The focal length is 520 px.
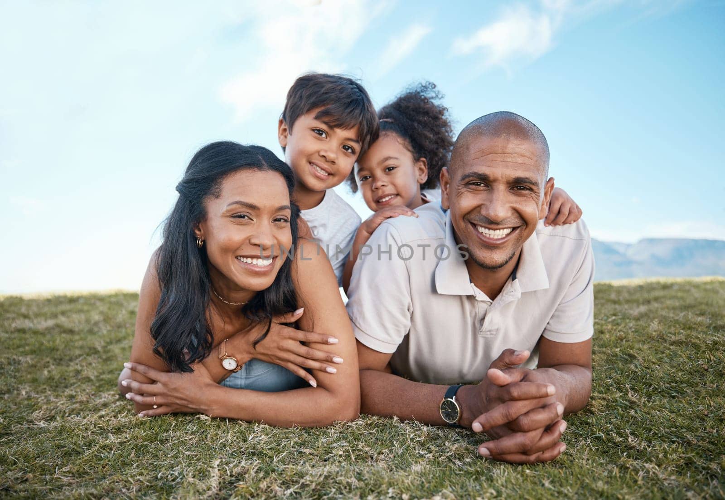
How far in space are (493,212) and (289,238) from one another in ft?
4.43

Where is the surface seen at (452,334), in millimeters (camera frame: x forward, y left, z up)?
(3707, -642, -603)

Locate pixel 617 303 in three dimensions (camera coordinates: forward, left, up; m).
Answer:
(6.66, -3.27, -0.69)

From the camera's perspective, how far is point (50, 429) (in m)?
3.51

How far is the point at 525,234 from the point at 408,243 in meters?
0.80

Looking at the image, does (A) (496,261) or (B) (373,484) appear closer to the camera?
(B) (373,484)

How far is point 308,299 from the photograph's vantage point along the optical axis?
141 inches

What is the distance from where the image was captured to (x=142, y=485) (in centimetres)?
258

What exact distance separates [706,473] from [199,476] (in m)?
2.49

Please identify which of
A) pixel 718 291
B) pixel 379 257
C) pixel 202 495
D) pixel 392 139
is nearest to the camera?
pixel 202 495

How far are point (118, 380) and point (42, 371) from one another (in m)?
1.25

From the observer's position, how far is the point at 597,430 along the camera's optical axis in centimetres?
308

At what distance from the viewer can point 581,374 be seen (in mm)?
3422

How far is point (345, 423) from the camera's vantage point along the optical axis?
11.0 ft

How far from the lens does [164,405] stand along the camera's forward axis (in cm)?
354

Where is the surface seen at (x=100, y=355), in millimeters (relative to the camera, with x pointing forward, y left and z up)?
(5836, 2938, -1188)

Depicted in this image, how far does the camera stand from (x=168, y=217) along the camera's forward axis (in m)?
3.73

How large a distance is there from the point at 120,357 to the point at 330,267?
3.38 m

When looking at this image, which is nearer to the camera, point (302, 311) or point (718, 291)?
point (302, 311)

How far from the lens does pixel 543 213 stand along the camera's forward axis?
147 inches

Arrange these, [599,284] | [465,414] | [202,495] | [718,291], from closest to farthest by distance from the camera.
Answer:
1. [202,495]
2. [465,414]
3. [718,291]
4. [599,284]

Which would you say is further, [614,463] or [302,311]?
[302,311]

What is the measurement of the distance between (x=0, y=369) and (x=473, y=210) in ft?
16.5
